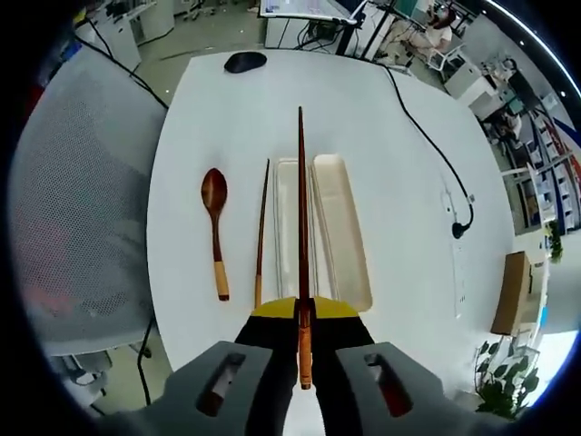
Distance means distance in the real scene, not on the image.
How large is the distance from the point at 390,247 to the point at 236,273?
9.63 inches

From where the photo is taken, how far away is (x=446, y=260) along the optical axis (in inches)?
12.25

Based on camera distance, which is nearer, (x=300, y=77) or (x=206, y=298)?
(x=206, y=298)

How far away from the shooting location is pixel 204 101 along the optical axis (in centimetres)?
30.2

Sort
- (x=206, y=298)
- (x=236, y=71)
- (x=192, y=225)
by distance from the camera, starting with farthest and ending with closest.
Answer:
(x=236, y=71) → (x=192, y=225) → (x=206, y=298)

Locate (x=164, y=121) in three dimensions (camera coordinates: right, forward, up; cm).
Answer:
(-26.8, 27.7, 17.8)

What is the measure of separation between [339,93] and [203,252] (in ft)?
1.353

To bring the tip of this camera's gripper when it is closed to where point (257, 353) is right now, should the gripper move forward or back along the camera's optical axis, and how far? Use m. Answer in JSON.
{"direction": "back", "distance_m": 0.072}

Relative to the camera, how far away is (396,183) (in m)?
0.329

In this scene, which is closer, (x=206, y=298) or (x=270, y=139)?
(x=206, y=298)

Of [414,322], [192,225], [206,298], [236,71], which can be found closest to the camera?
[206,298]

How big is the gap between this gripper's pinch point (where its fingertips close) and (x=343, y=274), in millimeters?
149

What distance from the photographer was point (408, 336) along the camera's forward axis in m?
0.257

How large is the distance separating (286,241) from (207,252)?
114 millimetres

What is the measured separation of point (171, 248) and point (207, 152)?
16.2cm

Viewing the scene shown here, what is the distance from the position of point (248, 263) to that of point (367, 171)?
0.248 metres

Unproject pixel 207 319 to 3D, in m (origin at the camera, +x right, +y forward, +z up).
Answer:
(-0.131, 0.215, -0.151)

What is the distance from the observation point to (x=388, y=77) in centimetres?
44.2

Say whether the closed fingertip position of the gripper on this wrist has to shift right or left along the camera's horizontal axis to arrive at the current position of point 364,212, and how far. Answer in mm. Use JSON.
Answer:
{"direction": "right", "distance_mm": 92}

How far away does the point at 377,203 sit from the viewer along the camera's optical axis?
1.014ft

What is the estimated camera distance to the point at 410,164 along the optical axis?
13.79 inches

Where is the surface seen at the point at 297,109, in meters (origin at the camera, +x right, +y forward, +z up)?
(-0.007, 0.331, 0.195)

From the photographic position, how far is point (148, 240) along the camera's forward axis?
22.3 centimetres

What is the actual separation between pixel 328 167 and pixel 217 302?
0.863ft

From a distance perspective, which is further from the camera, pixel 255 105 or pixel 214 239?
pixel 255 105

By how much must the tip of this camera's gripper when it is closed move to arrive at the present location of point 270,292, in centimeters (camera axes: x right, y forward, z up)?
(-5.3, 11.6, -5.6)

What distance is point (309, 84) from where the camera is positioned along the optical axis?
359mm
